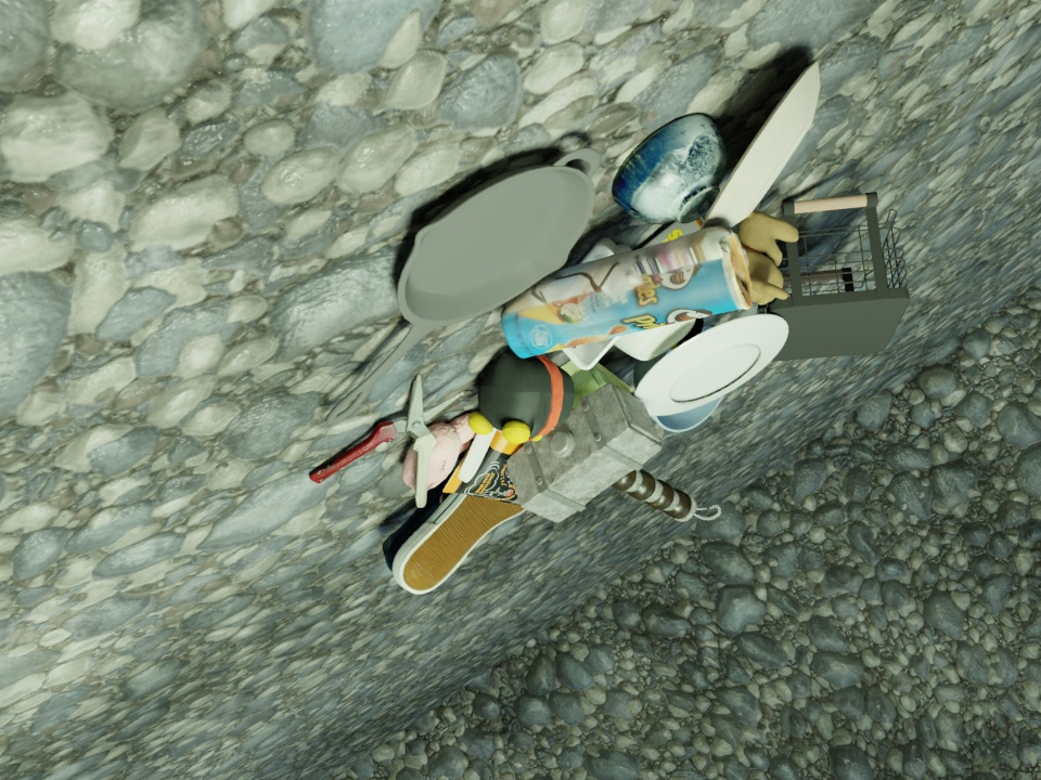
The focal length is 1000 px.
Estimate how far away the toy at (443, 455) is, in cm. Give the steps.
Opposite edges: (475, 412), (405, 484)
Actual size ~ 11.7 cm
Size in pixels = sqrt((475 - 405)**2 + (484 - 412)**2) = 100 px
Distance from the camera = focal length * actual size / size in pixels = 1000 * 11.7 / 100 = 117.0 cm
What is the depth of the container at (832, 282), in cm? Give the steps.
Opposite edges: (839, 195), (839, 356)
Actual size ~ 20.4 cm
Size in pixels = 356 - 195 = 161 px
Distance from the camera = focal length * actual size / size in pixels = 1000 * 20.4 / 161 = 126.7 cm
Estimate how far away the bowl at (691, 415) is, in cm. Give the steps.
Opposite edges: (632, 373), (706, 325)
Actual size ~ 11.8 cm
Size in pixels = sqrt((706 - 632)**2 + (373 - 325)**2) = 88 px
Distance from the camera = focal length * actual size / size in pixels = 1000 * 11.8 / 88 = 134.1 cm
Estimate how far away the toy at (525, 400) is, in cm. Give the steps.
Opposite edges: (477, 394), (574, 394)
Actual size ~ 10.7 cm
Size in pixels = 574 - 477 = 97 px
Distance from the camera = focal length * actual size / size in pixels = 1000 * 10.7 / 97 = 110.3 cm
